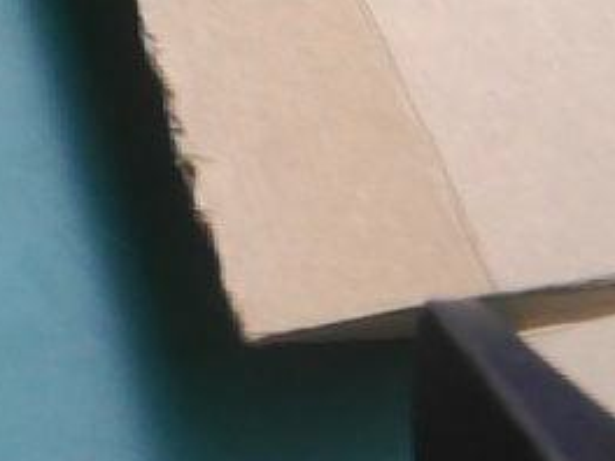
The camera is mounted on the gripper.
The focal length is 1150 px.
From where the picture was taken, the spot at pixel (x=136, y=187) is about 29.1cm away.
Measured point to point, the spot at pixel (x=147, y=431) and the spot at pixel (x=54, y=303) are 3.6cm apart.
In this image, the depth of the spot at pixel (x=147, y=431) is roughly 26.4cm.
For the spot at pixel (x=54, y=303) versus the spot at pixel (x=467, y=199), the deeper object is the spot at pixel (x=467, y=199).
The vector from the spot at pixel (x=380, y=64) to the spot at pixel (x=504, y=271) has a length of 6.7cm.
In camera coordinates, the spot at pixel (x=380, y=64) has a depth of 33.4cm.
Looking through the camera, the spot at pixel (x=504, y=271) is about 31.9cm away.
The spot at pixel (x=460, y=145) sits 33.6cm from the camera.
